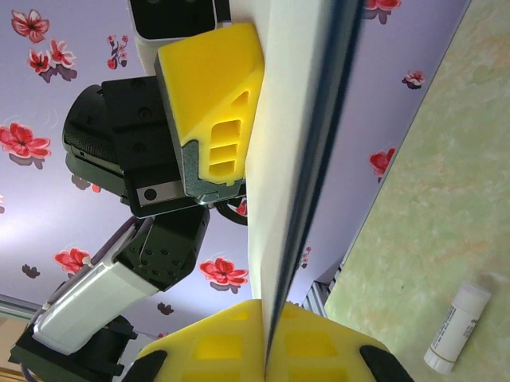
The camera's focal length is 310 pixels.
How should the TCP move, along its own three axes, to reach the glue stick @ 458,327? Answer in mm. It's 202 mm right, 183 mm down and 156 mm forward in the gripper's frame.
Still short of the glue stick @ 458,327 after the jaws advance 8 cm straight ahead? yes
